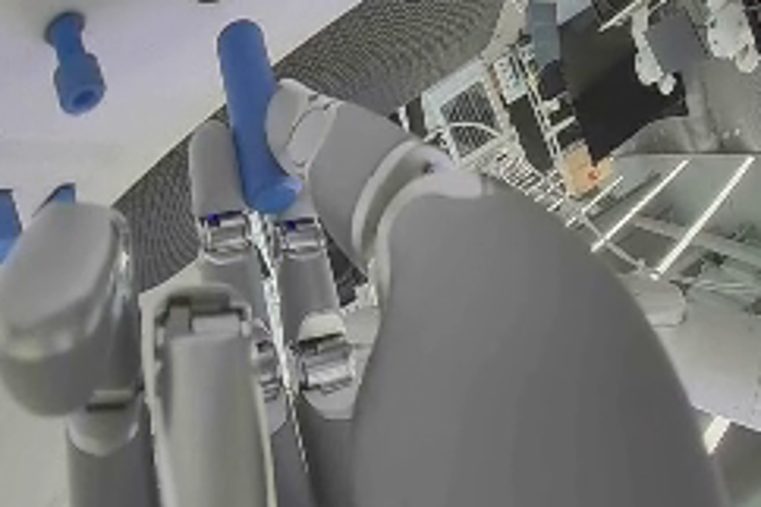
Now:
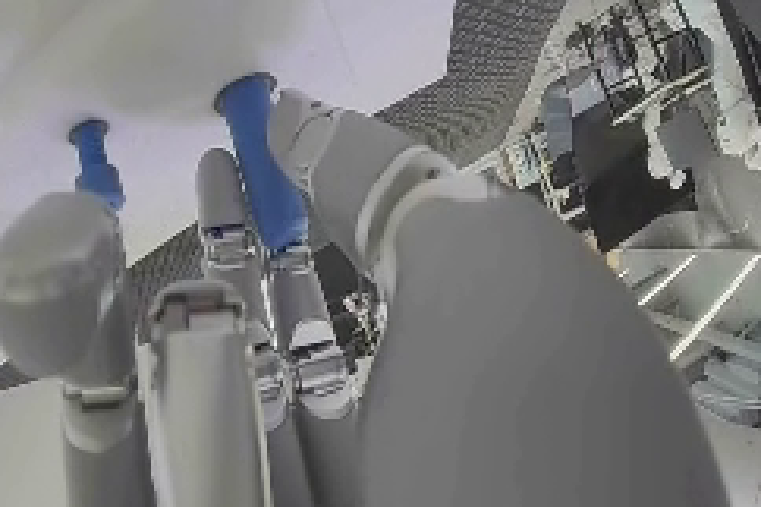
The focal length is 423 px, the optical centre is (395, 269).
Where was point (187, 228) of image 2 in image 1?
[178, 146]
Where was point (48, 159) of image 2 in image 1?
[26, 63]
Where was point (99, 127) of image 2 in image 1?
[75, 20]
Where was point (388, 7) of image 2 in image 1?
out of view
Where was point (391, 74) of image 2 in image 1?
out of view
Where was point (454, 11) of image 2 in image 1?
out of view
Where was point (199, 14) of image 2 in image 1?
out of view
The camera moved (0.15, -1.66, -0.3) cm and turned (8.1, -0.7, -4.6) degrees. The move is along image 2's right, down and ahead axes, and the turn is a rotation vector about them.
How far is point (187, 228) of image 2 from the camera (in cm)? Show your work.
In image 1: (178, 146)
Lens distortion: too large to triangulate
Estimated depth ≈ 24.5 cm
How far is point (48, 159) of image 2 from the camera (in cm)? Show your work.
In image 1: (26, 63)
Lens distortion: too large to triangulate
Estimated depth ≈ 10.0 cm
